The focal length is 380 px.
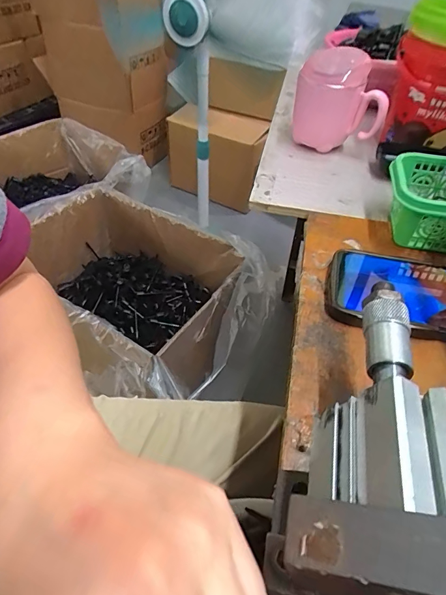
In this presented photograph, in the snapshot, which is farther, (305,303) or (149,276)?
(149,276)

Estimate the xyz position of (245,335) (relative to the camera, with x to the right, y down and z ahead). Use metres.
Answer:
(0.035, 0.059, 0.601)

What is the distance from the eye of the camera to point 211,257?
826mm

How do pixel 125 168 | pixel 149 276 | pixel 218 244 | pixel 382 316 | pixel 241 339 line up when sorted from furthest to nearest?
pixel 125 168, pixel 149 276, pixel 218 244, pixel 241 339, pixel 382 316

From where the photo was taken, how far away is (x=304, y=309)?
303 millimetres

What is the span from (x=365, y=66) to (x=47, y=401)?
0.49m

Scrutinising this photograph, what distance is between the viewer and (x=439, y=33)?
423 millimetres

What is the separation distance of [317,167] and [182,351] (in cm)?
37.6

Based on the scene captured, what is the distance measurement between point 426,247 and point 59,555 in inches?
14.38

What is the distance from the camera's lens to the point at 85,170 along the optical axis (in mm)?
1231

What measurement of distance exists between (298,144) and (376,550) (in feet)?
1.59

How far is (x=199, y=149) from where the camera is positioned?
1150 mm

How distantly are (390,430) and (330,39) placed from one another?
0.65 metres

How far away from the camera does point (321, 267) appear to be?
33.5 centimetres

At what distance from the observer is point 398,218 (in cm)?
37.5

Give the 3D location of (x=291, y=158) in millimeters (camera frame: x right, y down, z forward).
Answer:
(85, -174, 478)

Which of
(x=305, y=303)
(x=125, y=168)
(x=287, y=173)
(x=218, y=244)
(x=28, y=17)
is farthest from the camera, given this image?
(x=28, y=17)

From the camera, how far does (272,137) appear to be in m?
0.53

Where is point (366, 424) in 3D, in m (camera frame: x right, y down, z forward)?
(0.058, 0.051, 0.153)

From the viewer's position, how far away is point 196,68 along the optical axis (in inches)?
38.71

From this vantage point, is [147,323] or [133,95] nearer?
[147,323]

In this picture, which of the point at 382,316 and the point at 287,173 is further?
the point at 287,173

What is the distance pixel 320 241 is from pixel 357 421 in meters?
0.23
